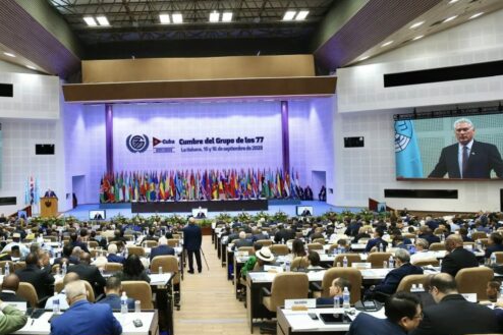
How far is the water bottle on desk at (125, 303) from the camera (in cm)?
460.2
